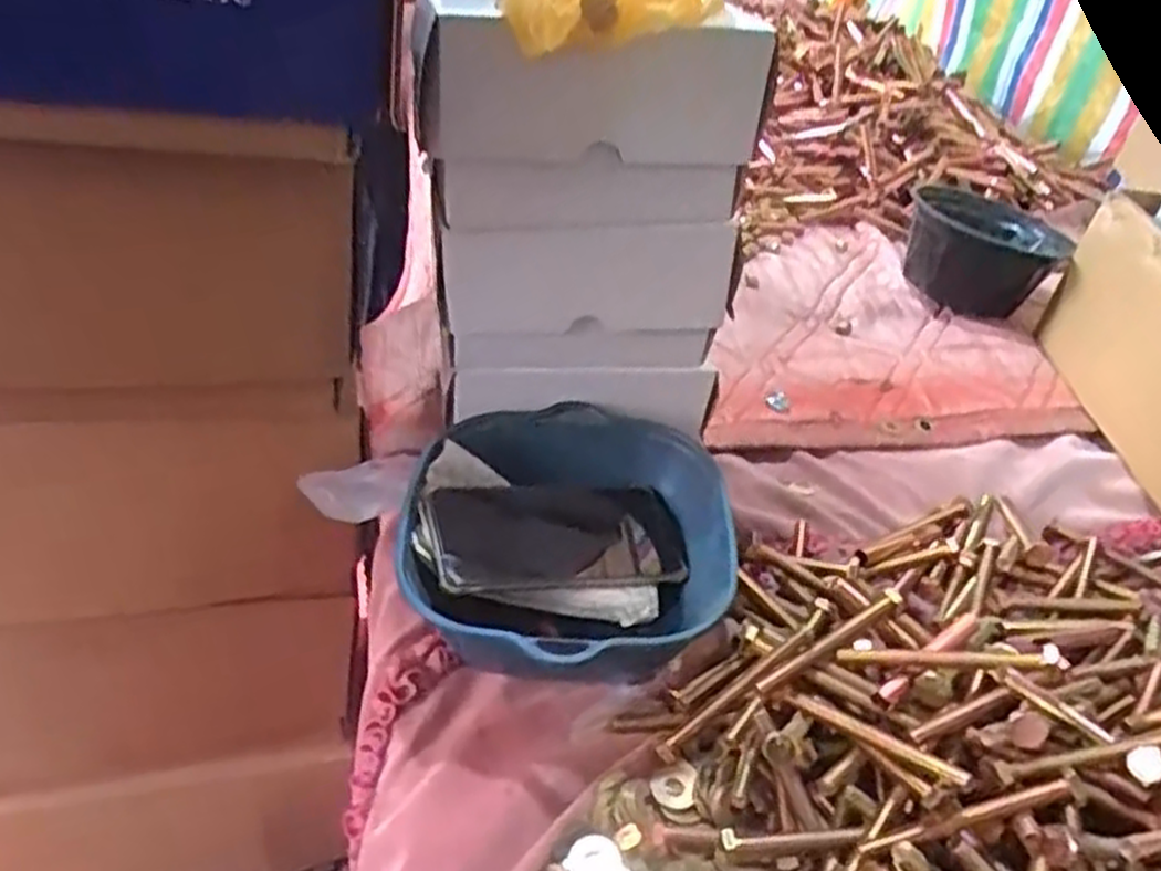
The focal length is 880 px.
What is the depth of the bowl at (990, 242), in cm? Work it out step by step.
Edge pixels: (912, 196), (1075, 250)
Actual size: about 17.6 cm
Apparent size = sqrt((1075 - 912)^2 + (250 - 196)^2) = 172 px
Distance from the camera = focal length * actual size / apparent size = 880 * 17.6 / 172 = 90.0 cm
